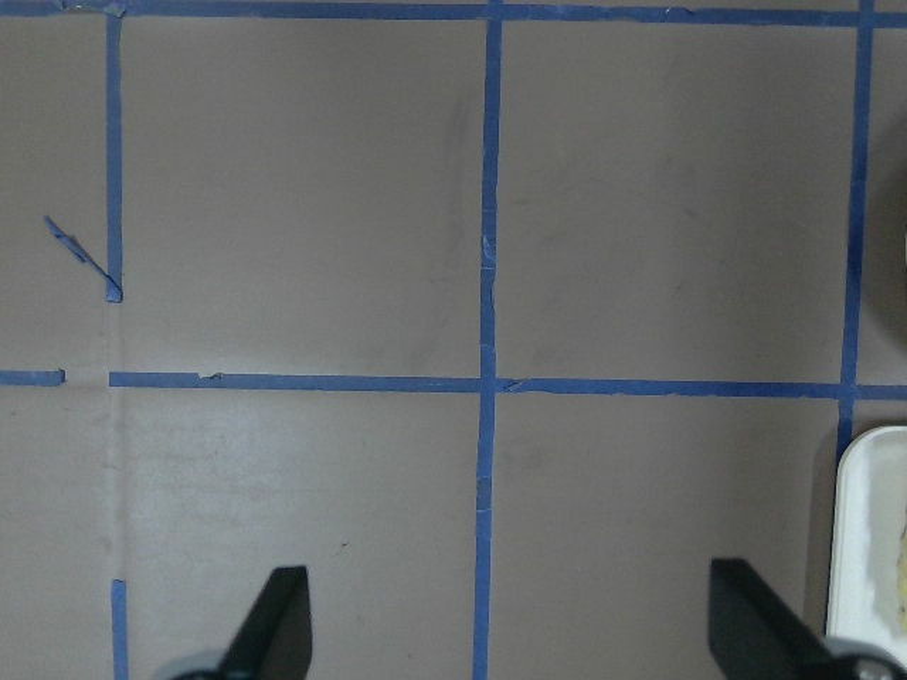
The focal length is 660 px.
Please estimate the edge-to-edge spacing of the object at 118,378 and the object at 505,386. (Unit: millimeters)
13 mm
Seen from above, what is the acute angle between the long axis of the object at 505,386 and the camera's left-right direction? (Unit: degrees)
1 deg
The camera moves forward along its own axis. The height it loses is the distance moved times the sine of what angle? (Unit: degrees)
86 deg
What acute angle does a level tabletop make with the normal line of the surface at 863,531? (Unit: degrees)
88 deg
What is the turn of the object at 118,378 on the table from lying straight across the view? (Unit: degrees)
1 deg
